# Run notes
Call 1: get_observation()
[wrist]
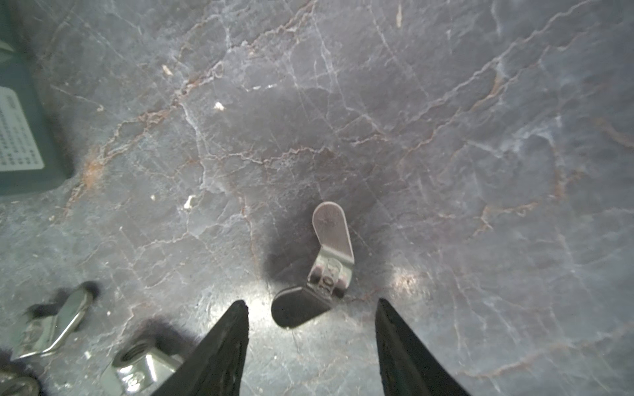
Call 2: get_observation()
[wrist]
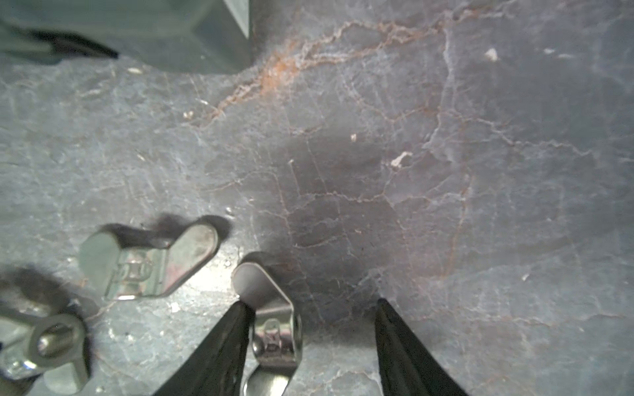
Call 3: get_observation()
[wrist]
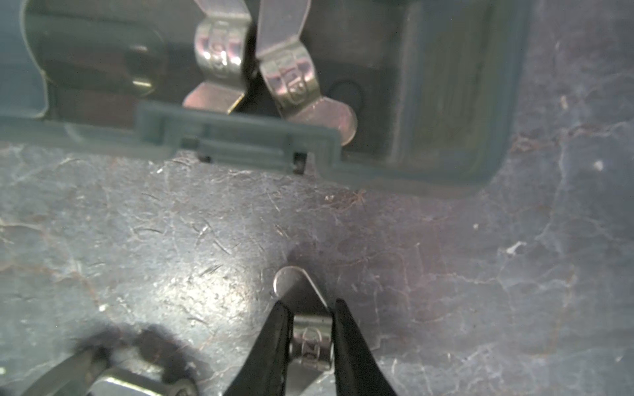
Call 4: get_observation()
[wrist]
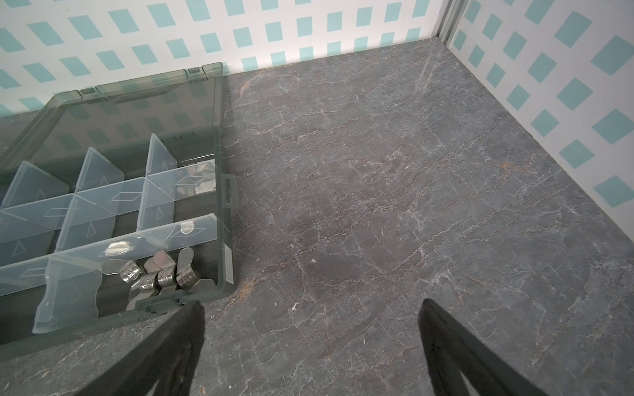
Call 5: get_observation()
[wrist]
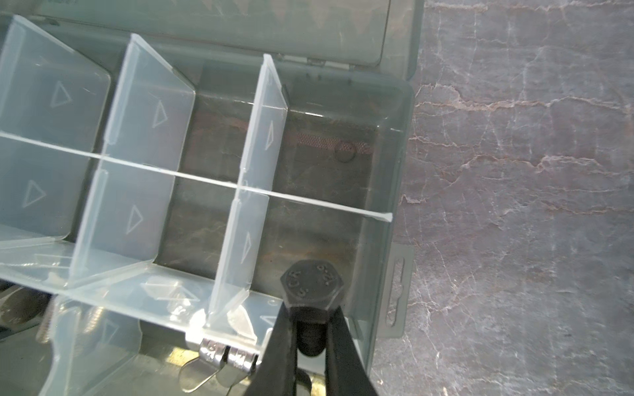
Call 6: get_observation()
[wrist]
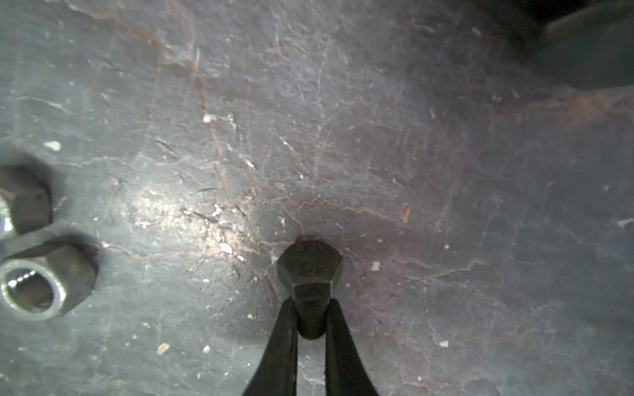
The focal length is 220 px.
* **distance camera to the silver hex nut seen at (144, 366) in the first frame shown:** 11.1 cm
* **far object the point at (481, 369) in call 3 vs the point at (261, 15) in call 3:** the point at (481, 369) in call 3
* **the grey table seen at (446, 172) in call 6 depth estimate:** 9.0 cm
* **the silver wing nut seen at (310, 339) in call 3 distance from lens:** 8.1 cm
